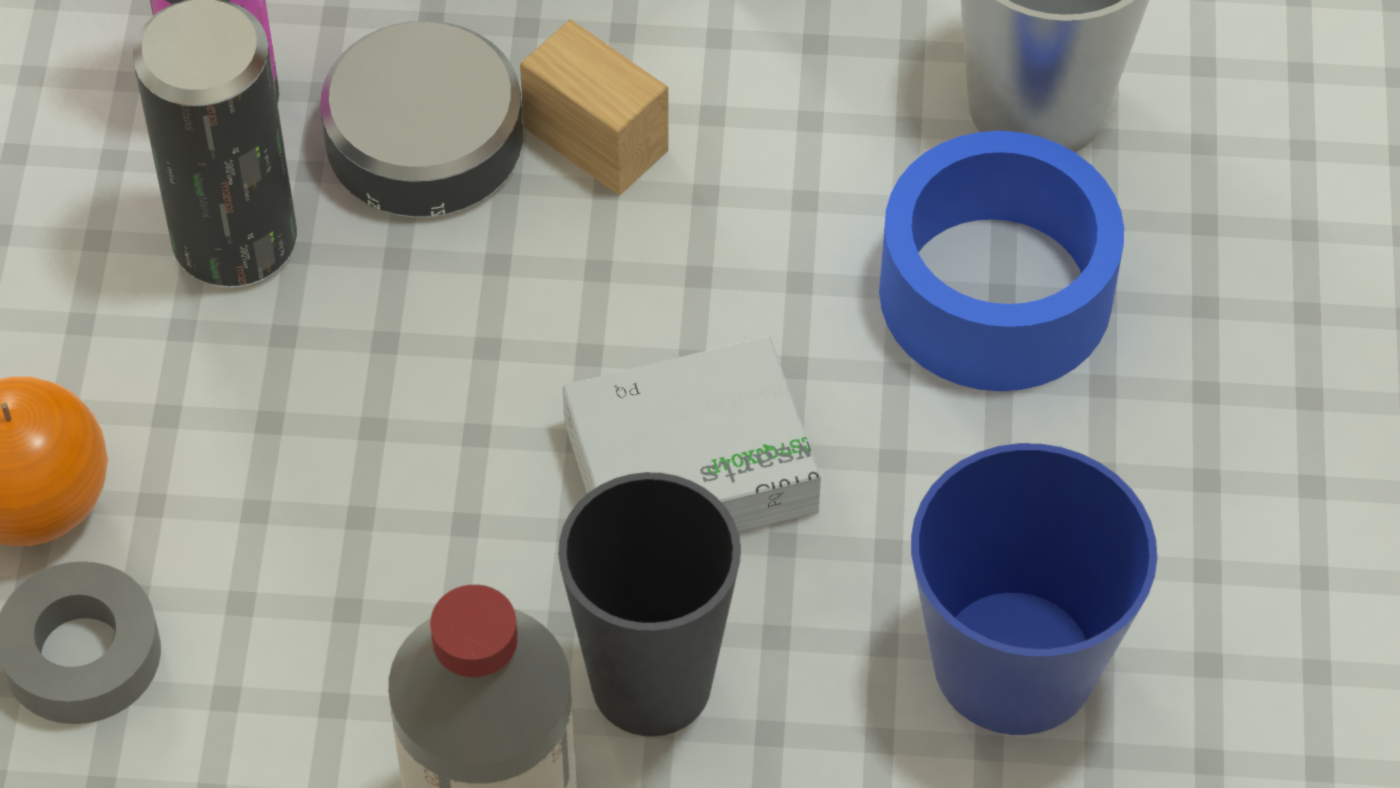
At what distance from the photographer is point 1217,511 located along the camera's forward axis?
56.57 inches

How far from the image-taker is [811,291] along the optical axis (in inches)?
58.83

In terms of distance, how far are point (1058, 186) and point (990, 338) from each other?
0.274ft

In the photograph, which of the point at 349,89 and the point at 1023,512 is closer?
the point at 1023,512

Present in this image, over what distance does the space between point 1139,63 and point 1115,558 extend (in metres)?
0.291

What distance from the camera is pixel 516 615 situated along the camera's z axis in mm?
1279

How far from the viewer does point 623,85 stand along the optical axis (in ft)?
4.903

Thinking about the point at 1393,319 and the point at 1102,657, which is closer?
the point at 1102,657

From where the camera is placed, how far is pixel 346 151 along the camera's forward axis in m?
1.493

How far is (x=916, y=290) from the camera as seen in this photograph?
4.713 ft

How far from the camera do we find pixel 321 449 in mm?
1451

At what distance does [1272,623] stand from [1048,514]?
0.108 meters

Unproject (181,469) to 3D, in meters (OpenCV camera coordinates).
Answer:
(-0.211, 0.031, 1.445)

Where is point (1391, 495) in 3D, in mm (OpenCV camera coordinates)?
(280, 41, 1441)

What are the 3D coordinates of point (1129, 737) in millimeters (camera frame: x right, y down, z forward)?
(167, 133, 1382)

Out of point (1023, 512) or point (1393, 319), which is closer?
point (1023, 512)

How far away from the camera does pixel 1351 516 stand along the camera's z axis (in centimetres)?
143.6

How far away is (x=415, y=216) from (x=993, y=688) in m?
0.341

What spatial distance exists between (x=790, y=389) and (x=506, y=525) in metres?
0.133

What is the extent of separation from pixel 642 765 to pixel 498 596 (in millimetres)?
157

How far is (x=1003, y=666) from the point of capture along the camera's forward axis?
1314 mm
